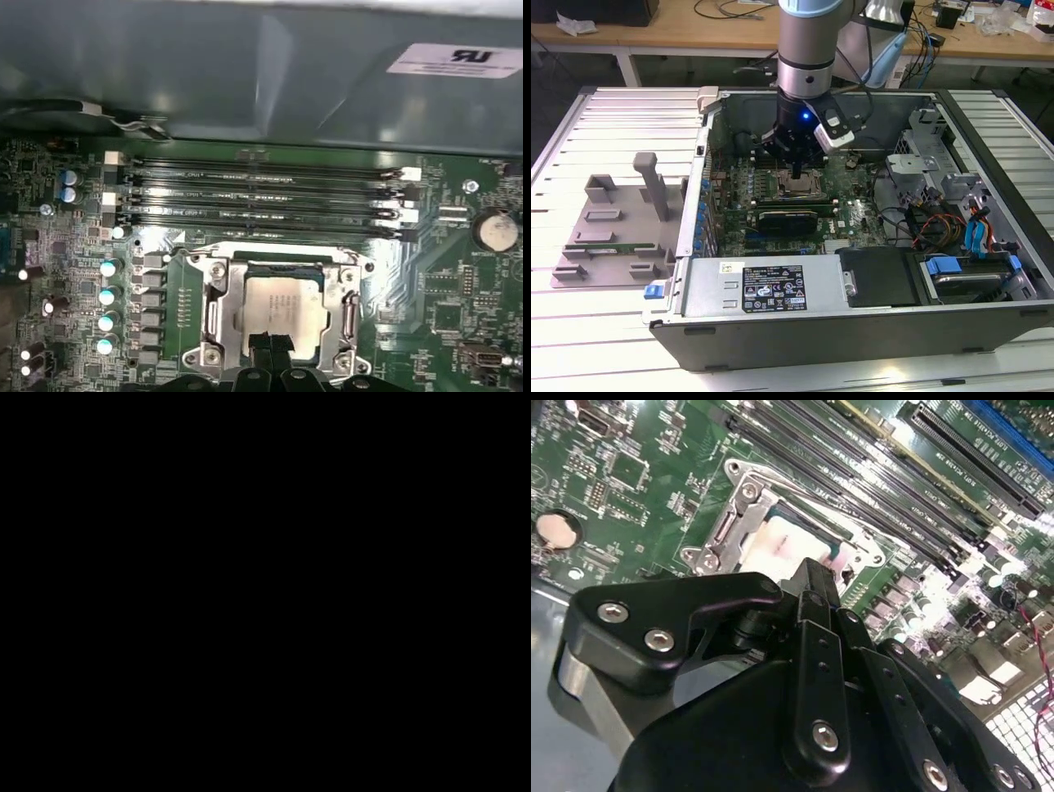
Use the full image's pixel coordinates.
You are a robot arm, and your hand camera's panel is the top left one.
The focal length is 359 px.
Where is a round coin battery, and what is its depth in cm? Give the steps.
Position in the image: (499, 230)
Edge pixels: (478, 215), (512, 247)
Span in the image = √((512 − 478)² + (247 − 215)²) = 47 px
Physical span ≈ 2.4 cm
Distance from the camera = focal length × physical span / span in the image = 359 × 2.4 / 47 = 18.3 cm
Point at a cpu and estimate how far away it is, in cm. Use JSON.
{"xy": [284, 307], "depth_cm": 18.9}
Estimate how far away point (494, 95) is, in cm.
10.5
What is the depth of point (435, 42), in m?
0.075
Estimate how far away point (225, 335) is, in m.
0.190
